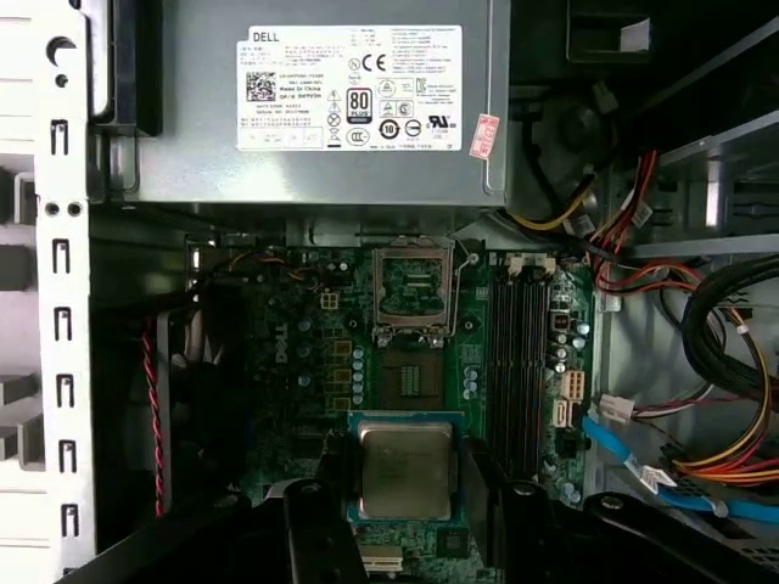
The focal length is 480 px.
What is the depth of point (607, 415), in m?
0.319
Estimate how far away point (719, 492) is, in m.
0.275
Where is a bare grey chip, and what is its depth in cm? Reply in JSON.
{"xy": [407, 472], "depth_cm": 15.7}
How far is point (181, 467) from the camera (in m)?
0.201
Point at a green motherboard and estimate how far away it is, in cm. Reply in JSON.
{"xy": [323, 366], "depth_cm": 31.5}
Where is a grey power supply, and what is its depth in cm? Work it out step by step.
Pixel: (318, 99)
Endpoints: (164, 97), (507, 104)
Span in the image = √((507 − 164)² + (104 − 97)²) = 343 px
True span ≈ 11.9 cm
Depth = focal length × true span / span in the image = 480 × 11.9 / 343 = 16.7 cm
